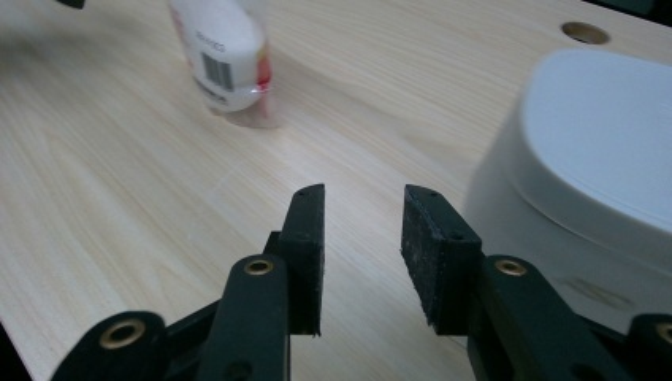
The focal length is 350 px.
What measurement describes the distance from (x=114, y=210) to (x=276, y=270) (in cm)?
18.1

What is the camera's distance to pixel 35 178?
0.711 ft

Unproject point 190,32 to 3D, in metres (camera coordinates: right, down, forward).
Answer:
(-0.088, -0.096, 0.209)

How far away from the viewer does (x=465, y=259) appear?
7.4 cm

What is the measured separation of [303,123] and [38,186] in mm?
174

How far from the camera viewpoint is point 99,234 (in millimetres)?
194

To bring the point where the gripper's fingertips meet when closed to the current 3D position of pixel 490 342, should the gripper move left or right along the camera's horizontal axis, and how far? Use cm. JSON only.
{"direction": "right", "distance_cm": 2.2}

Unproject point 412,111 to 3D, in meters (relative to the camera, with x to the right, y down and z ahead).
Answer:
(0.061, -0.062, 0.271)

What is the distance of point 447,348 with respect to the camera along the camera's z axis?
6.44 inches

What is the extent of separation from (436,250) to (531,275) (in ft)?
0.061

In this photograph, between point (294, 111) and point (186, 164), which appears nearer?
point (186, 164)

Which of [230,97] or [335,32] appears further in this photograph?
[335,32]

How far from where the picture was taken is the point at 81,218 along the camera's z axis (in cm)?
20.0

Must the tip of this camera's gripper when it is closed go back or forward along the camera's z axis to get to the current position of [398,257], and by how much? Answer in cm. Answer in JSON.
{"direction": "forward", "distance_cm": 7.9}

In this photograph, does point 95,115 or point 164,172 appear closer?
point 164,172

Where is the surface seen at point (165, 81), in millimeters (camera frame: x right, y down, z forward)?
(-141, -90, 284)

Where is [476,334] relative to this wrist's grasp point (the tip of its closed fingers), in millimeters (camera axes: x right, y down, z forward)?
(20, 23, -41)

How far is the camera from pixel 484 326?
0.069 m

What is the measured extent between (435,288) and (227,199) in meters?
0.163

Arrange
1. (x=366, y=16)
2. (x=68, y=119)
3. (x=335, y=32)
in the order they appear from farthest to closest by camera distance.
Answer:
(x=366, y=16) → (x=335, y=32) → (x=68, y=119)

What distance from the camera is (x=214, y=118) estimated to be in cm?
25.8

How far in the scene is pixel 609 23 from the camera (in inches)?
15.09

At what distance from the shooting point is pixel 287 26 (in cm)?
34.9

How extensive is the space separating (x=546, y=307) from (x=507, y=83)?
29.3 cm

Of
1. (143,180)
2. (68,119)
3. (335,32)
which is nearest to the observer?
(143,180)

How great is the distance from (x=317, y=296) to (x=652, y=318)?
0.061m

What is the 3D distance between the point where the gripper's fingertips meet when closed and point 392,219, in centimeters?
9.9
